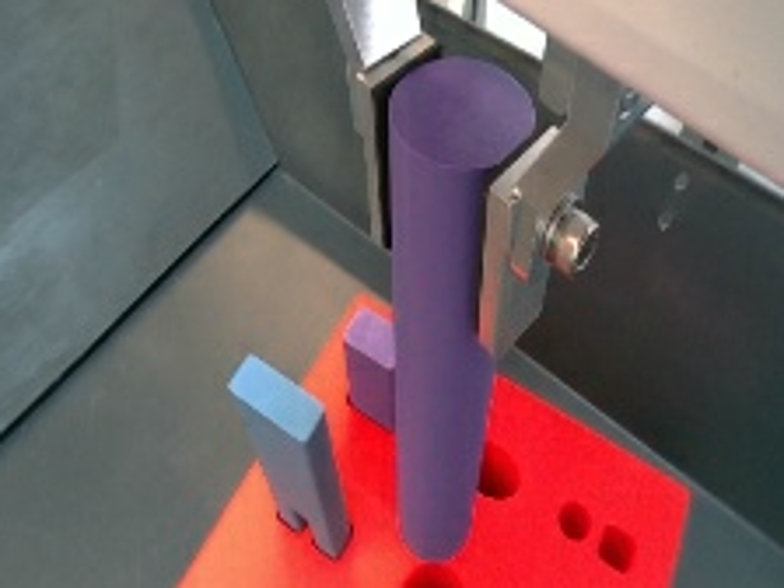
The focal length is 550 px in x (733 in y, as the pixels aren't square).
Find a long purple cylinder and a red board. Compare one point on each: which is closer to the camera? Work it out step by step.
Long purple cylinder: pixel (453, 120), depth ≈ 12.5 cm
Red board: pixel (572, 551), depth ≈ 30.2 cm
Depths: 12.5 < 30.2
Closer: long purple cylinder
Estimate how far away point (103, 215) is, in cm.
41.6
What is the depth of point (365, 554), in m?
0.30
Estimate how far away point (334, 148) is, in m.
0.45
